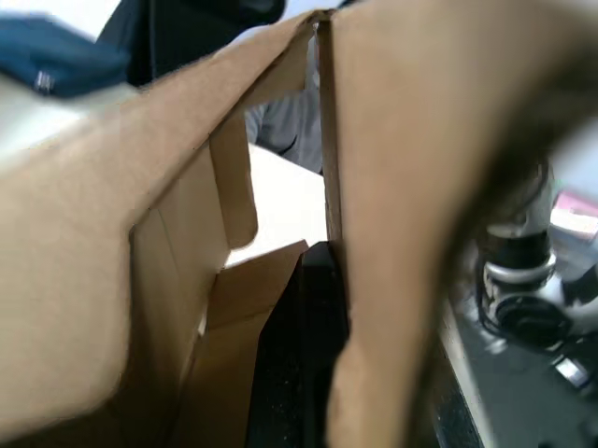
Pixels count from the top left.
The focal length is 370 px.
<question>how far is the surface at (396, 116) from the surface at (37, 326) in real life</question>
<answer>8.3 cm</answer>
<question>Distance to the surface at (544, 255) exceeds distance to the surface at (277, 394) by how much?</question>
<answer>29.5 cm</answer>
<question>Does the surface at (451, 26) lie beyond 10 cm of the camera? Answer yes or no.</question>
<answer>no</answer>
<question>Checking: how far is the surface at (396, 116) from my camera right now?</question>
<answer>7.7 cm</answer>
